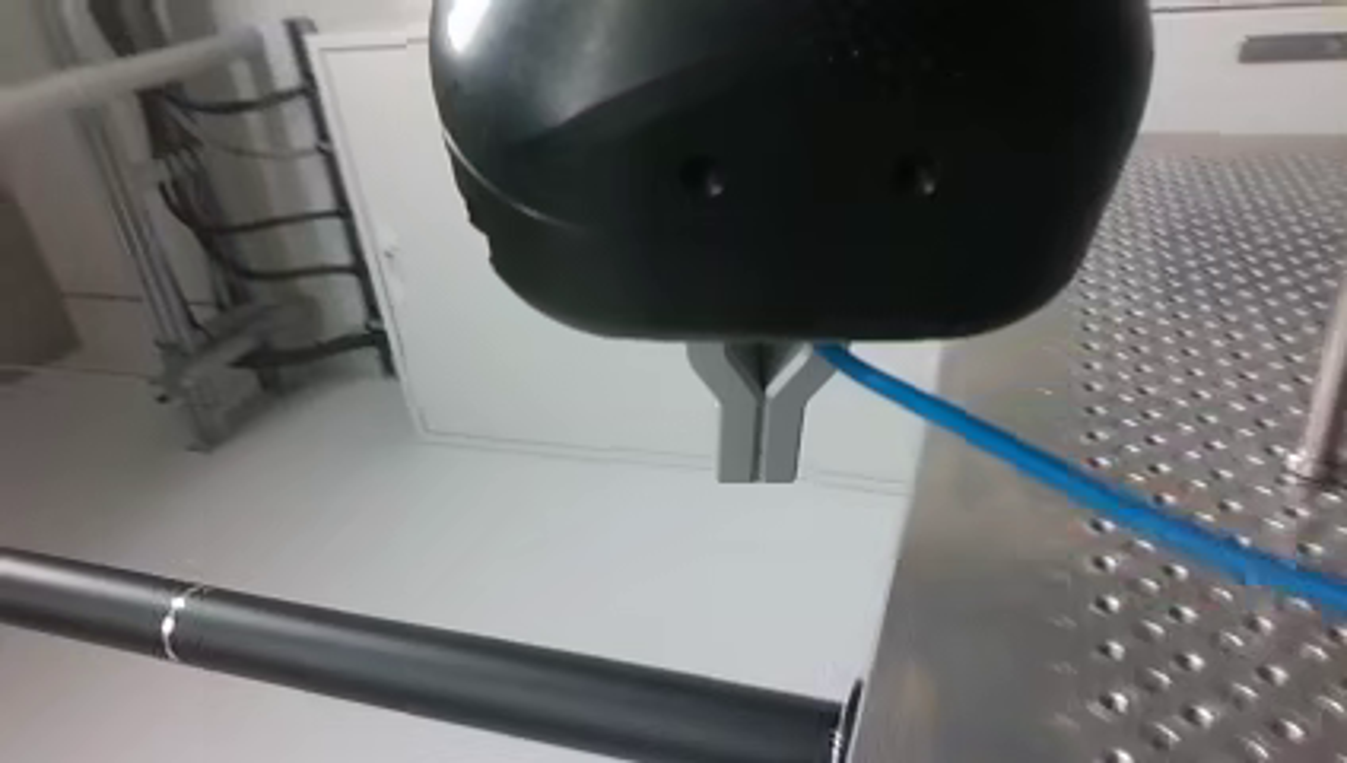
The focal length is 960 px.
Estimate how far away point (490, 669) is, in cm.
32.6
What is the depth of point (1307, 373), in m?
0.399
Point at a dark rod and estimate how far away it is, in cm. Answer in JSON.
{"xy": [582, 704], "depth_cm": 31.1}
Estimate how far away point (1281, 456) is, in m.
0.347
